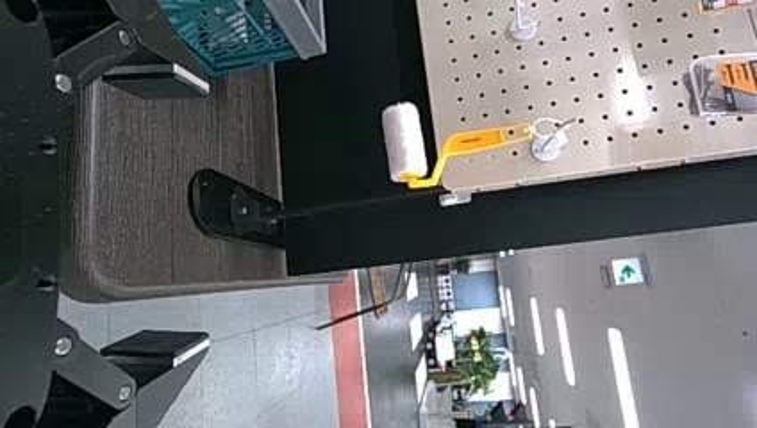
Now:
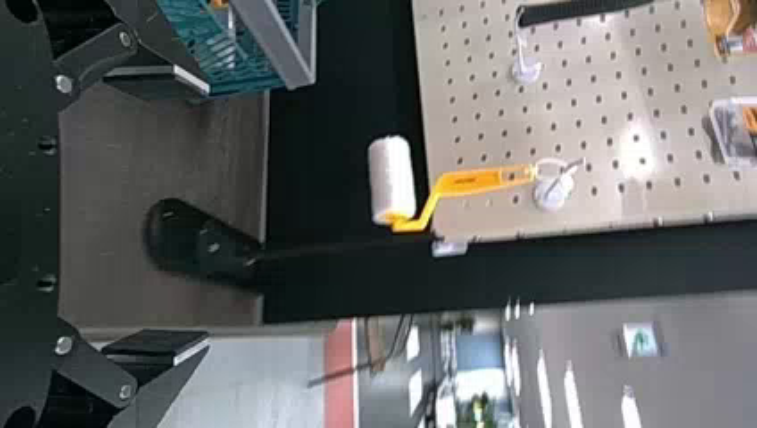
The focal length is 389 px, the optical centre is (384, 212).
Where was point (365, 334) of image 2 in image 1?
[367, 278]
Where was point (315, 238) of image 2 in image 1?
[330, 195]
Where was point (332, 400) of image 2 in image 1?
[341, 342]
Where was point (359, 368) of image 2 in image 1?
[364, 311]
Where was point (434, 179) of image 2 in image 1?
[442, 138]
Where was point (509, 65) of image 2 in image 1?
[507, 22]
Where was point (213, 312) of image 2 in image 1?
[248, 268]
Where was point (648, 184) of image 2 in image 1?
[634, 134]
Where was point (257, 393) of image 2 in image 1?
[272, 339]
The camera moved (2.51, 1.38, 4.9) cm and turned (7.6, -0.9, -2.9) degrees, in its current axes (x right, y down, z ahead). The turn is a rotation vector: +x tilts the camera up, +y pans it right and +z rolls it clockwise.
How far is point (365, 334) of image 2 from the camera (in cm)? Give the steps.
Match in image 1: (367, 278)
Lens distortion: small
With the camera's turn undone = (367, 278) rotated by (-7.6, 0.9, 2.9) degrees = (368, 332)
Disparity in x = 368 - 365 = 3 px, too small to triangulate
Depth ≈ 358.6 cm
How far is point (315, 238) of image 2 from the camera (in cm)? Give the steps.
Match in image 1: (330, 195)
Lens distortion: small
With the camera's turn undone = (330, 195) rotated by (-7.6, 0.9, 2.9) degrees = (336, 244)
Disparity in x = 336 - 315 = 21 px
Pixels from centre = 336 - 384 = -48 px
Depth = (focal length × move right - pixels from centre × move ahead) / disparity = (389 × 2.51 - (-48) × 4.9) / 21 = (976.39 - (-235.2)) / 21 = 1211.59 / 21 = 57.7 cm
